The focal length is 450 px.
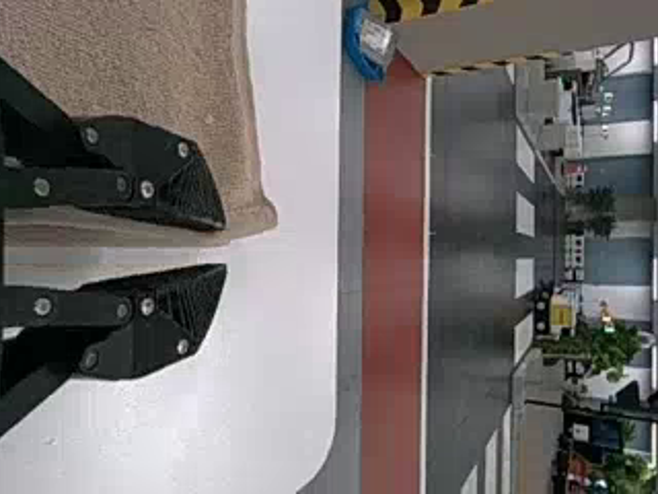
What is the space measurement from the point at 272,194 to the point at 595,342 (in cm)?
883.7

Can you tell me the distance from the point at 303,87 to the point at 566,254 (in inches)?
590.88

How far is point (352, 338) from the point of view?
204.9cm

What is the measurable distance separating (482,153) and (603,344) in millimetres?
5234

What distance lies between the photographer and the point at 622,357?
7294 millimetres

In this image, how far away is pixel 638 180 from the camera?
12.180 m

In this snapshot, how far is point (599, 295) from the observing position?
12.966 metres

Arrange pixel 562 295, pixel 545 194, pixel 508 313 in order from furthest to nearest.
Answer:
pixel 545 194 > pixel 562 295 > pixel 508 313

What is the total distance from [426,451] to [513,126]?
4.526m

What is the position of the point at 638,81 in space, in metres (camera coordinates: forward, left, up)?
(11.806, -8.860, 4.758)

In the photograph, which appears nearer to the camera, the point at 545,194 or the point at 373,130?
the point at 373,130

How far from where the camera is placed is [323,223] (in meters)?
0.360

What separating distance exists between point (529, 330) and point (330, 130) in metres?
7.974

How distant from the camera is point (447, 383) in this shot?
335.1 cm

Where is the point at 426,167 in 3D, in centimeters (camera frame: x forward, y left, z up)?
(290.9, -65.2, 52.5)

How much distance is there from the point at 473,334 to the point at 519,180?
10.426ft

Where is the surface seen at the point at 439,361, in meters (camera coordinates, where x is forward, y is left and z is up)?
(3.182, -0.804, -0.831)

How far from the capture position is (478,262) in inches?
164.43

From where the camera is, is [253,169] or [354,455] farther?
[354,455]

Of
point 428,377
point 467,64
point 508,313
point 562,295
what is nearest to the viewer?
point 467,64

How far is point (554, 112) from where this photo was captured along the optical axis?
6141 millimetres

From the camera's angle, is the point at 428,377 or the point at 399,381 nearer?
the point at 399,381

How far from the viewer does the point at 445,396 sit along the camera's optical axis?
331.7 centimetres
